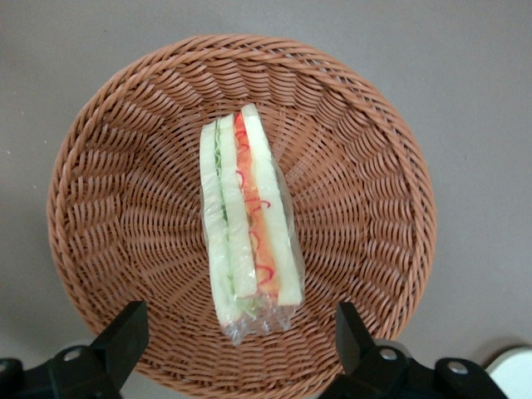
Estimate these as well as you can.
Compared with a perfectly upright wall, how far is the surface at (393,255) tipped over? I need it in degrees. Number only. 26
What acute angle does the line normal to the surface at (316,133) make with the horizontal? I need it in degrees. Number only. 85
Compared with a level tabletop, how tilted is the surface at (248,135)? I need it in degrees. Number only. 40
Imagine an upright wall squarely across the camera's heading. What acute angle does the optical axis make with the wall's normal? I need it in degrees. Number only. 77
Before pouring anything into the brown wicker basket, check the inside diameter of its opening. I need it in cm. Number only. 27.0
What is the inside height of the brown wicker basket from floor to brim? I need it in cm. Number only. 4.5
